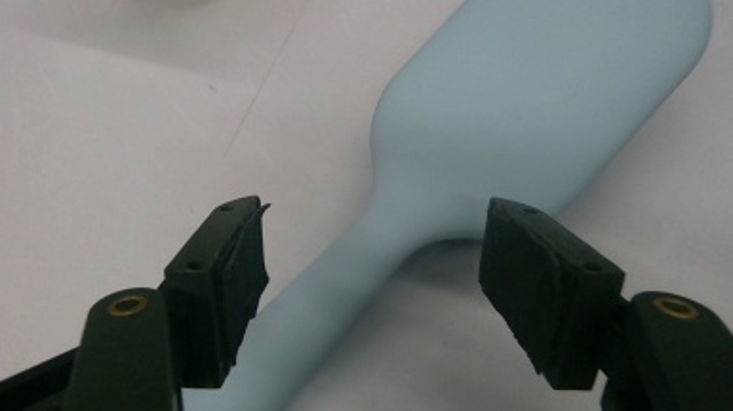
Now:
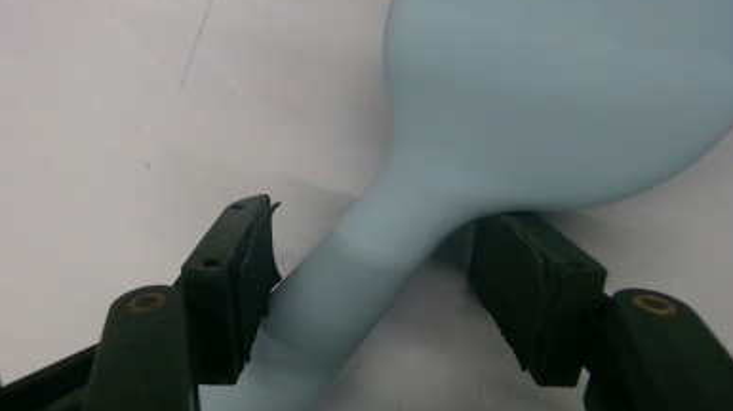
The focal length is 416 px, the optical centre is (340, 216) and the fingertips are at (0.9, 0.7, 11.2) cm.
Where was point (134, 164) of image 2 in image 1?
[180, 209]
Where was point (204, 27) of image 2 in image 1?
[247, 117]
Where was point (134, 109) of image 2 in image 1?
[186, 170]
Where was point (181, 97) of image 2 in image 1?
[223, 163]
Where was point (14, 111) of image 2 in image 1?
[92, 166]
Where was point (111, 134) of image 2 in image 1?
[165, 186]
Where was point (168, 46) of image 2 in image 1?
[218, 128]
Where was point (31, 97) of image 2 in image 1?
[107, 158]
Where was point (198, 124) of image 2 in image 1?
[234, 182]
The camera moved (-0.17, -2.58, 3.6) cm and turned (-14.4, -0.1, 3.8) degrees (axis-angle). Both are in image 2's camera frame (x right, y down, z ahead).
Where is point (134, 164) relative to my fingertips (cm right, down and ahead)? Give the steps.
Same point in image 1: (180, 209)
Lens distortion: small
Without the rotation = (180, 209) rotated by (14.4, 0.1, -3.8) degrees = (172, 113)
Shift in y = 113 - 164 = -51 px
Pixels from centre = 113 - 216 = -103 px
Depth = (focal length · move down - pixels from centre · move ahead) / shift = (416 · (-2.58) - (-103) · 3.6) / (-51) = (-1073.28 - (-370.8)) / (-51) = -702.48 / (-51) = 13.8 cm
Right of the camera = (x - centre x) · depth / focal length = (134 - 340) · 13.8 / 416 = -6.8 cm
Down from the camera = (y - centre y) · depth / focal length = (164 - 216) · 13.8 / 416 = -1.7 cm
Offset = (right, down, depth) - fingertips = (-6.8, -1.7, 13.8) - (0.9, 0.7, 11.2) = (-7.7, -2.4, 2.6) cm
Between the fingers? no
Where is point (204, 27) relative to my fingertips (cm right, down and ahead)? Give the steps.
Same point in image 1: (247, 117)
Lens distortion: small
Without the rotation = (247, 117) rotated by (14.4, 0.1, -3.8) degrees = (228, 4)
Shift in x = 228 - 204 = 24 px
Pixels from centre = 228 - 340 = -112 px
Depth = (focal length · move right - pixels from centre · move ahead) / shift = (416 · (-0.17) - (-112) · 3.6) / 24 = (-70.72 - (-403.2)) / 24 = 332.48 / 24 = 13.9 cm
Right of the camera = (x - centre x) · depth / focal length = (204 - 340) · 13.9 / 416 = -4.5 cm
Down from the camera = (y - centre y) · depth / focal length = (27 - 216) · 13.9 / 416 = -6.3 cm
Offset = (right, down, depth) - fingertips = (-4.5, -6.3, 13.9) - (0.9, 0.7, 11.2) = (-5.4, -7.0, 2.7) cm
Between the fingers? no
